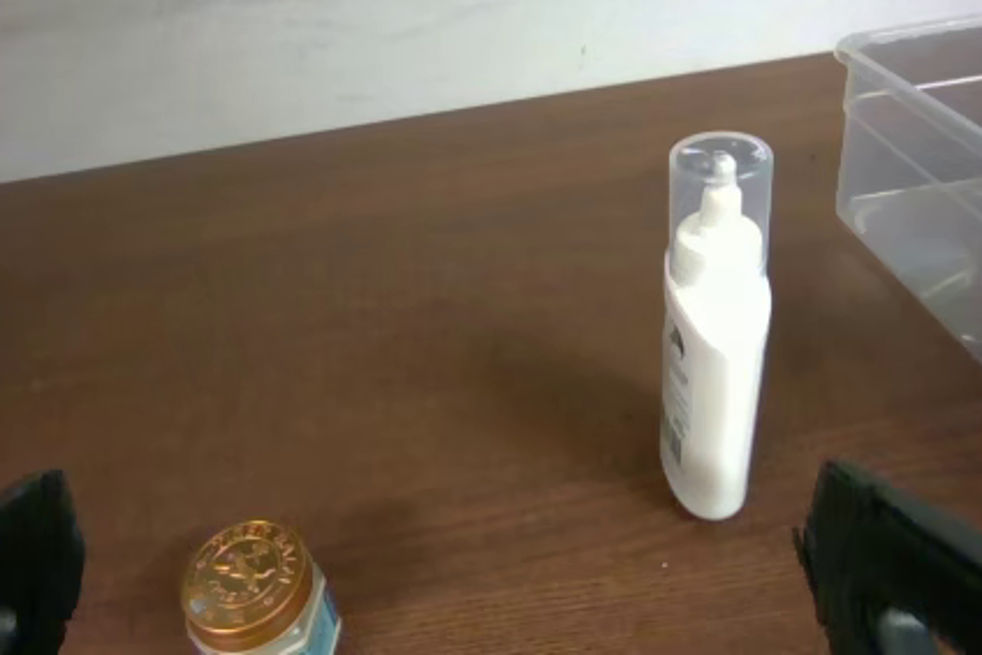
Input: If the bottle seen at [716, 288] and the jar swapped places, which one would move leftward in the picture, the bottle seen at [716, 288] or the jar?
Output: The bottle.
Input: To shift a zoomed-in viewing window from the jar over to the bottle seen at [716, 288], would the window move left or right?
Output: Right.
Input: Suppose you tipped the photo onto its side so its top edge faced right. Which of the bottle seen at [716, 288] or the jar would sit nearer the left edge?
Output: The jar.
